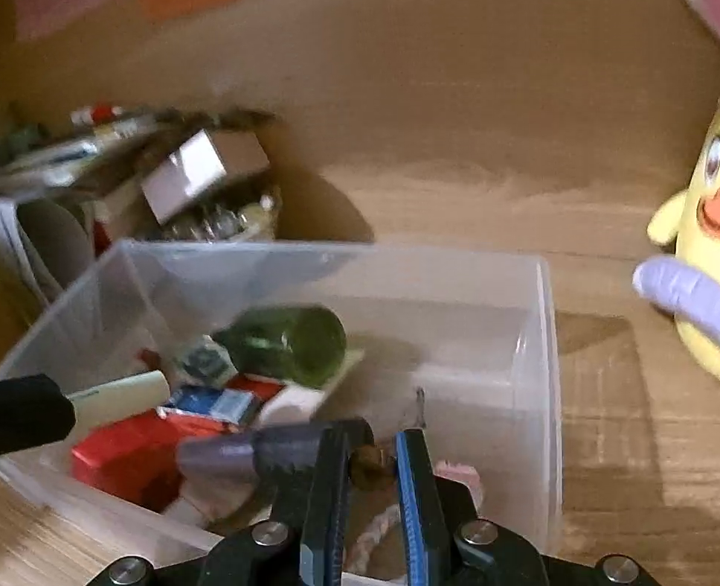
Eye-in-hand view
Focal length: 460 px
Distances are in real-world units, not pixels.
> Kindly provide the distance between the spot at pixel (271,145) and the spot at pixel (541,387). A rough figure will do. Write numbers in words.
twenty-eight centimetres
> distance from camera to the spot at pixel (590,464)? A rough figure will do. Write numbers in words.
nineteen centimetres
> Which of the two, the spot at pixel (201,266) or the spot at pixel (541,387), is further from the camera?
the spot at pixel (201,266)
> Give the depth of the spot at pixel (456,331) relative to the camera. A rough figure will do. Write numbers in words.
twenty-four centimetres
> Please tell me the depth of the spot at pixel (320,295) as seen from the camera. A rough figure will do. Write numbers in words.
twenty-five centimetres
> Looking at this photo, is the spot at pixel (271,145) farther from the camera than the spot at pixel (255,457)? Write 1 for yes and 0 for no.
1
